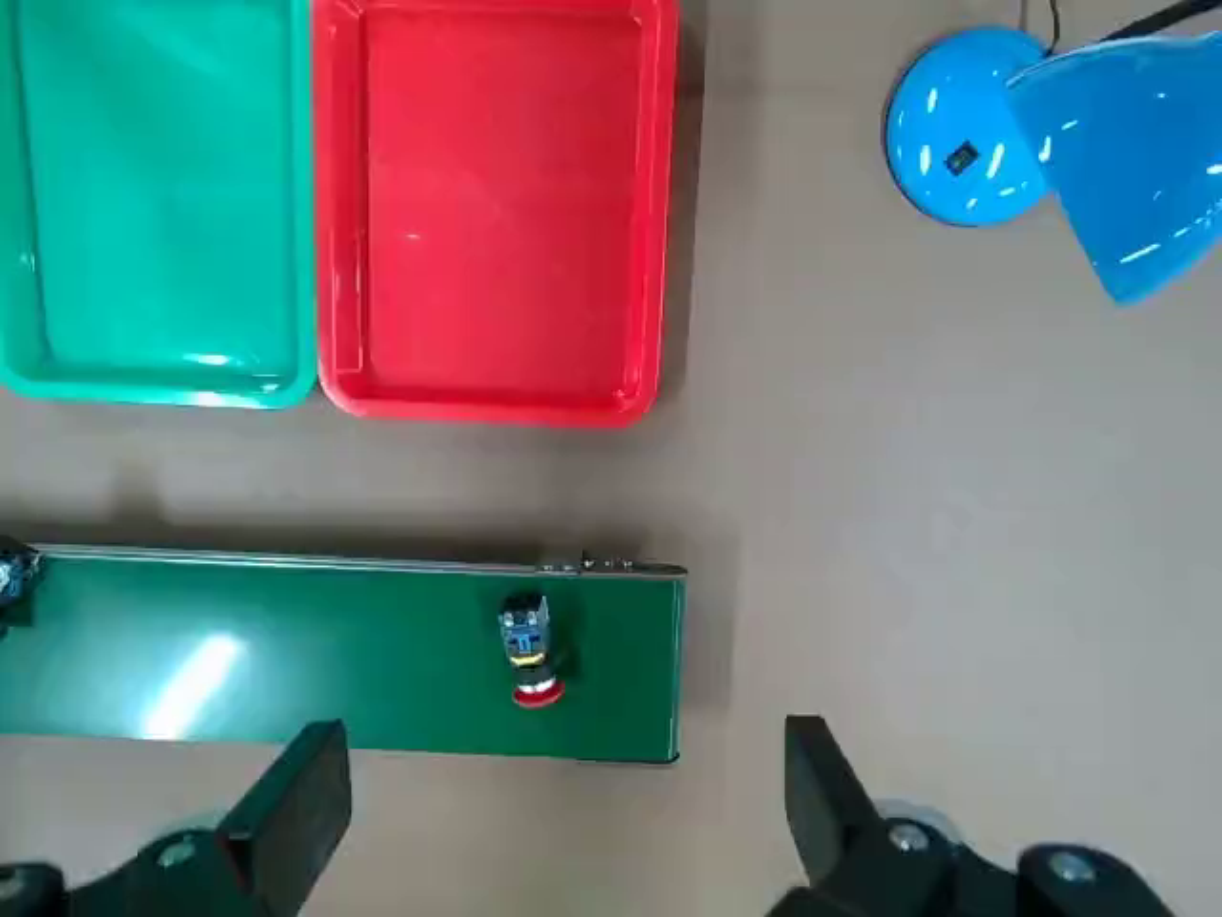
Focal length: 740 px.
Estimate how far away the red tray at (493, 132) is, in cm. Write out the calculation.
Actual span ≈ 26.0 cm
Edges: (317, 213), (665, 213)
Apparent span = 665 - 317 = 348 px
Depth = focal length × actual span / apparent span = 740 × 26.0 / 348 = 55.3 cm
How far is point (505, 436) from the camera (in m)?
0.61
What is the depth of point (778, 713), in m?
0.65
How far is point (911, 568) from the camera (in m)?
0.62
